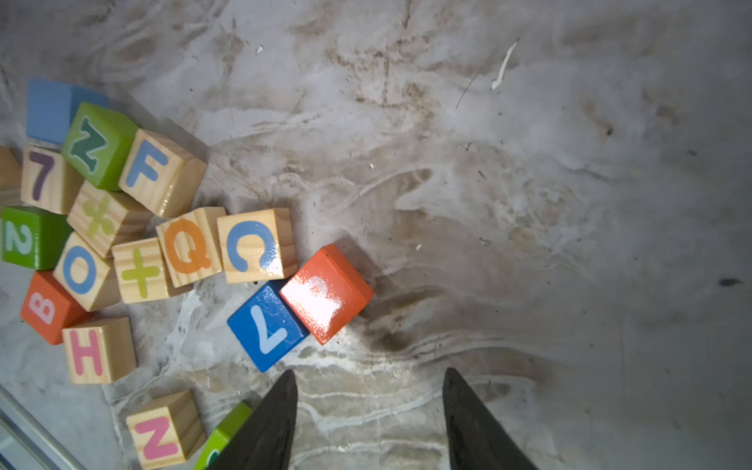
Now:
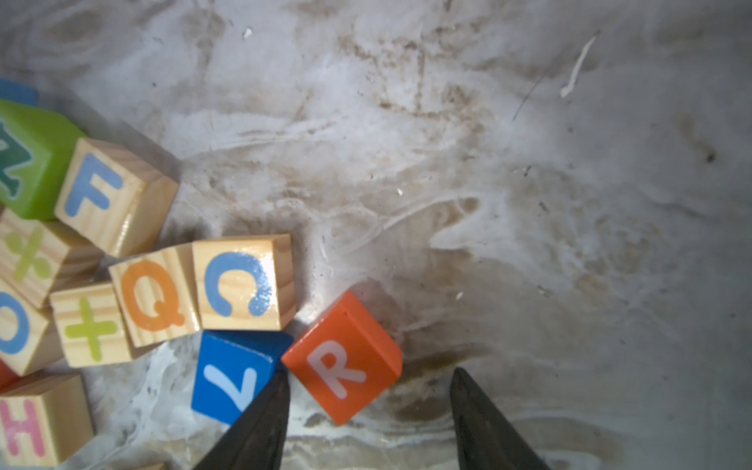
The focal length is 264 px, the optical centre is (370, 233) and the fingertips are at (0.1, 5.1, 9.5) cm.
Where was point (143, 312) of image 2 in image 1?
[180, 259]
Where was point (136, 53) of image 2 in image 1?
[179, 67]
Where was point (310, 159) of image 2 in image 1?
[304, 142]
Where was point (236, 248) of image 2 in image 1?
[249, 218]
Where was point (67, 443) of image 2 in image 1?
[118, 366]
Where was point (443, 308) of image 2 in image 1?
[406, 257]
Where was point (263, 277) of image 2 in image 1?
[269, 239]
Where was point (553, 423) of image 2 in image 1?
[496, 352]
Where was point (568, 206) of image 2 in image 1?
[500, 173]
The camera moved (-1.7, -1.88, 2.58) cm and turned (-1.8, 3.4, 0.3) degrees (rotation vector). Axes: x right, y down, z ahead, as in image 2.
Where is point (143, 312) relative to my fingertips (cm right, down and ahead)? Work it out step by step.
Same point in image 1: (180, 259)
Lens distortion: small
With the camera's turn undone = (180, 259) rotated by (1.8, -3.4, -0.3) degrees = (156, 253)
Shift in y = 253 - 312 = -59 px
Pixels from centre = 253 - 233 = 20 px
Depth = (focal length * move down - pixels from centre * move ahead) / shift = (264 * (-1.88) - 20 * 2.58) / (-59) = (-496.32 - 51.6) / (-59) = -547.92 / (-59) = 9.3 cm
Right of the camera: about -8.0 cm
Down from the camera: about 2.6 cm
Offset = (right, down, depth) - fingertips = (-8.0, 2.6, 9.3) - (0.1, 5.1, 9.5) = (-8.1, -2.5, -0.2) cm
Between the fingers? no
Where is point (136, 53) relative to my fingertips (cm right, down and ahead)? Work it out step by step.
Same point in image 1: (179, 67)
Lens distortion: small
With the camera's turn undone = (179, 67) rotated by (1.8, -3.4, -0.3) degrees = (149, 48)
Shift in x = 149 - 136 = 13 px
Pixels from centre = 149 - 370 = -221 px
Depth = (focal length * move right - pixels from centre * move ahead) / shift = (264 * (-1.7) - (-221) * 2.58) / 13 = (-448.8 - (-570.18)) / 13 = 121.38 / 13 = 9.3 cm
Right of the camera: about -8.3 cm
Down from the camera: about -5.9 cm
Offset = (right, down, depth) - fingertips = (-8.3, -5.9, 9.3) - (0.1, 5.1, 9.5) = (-8.4, -11.0, -0.2) cm
Between the fingers? no
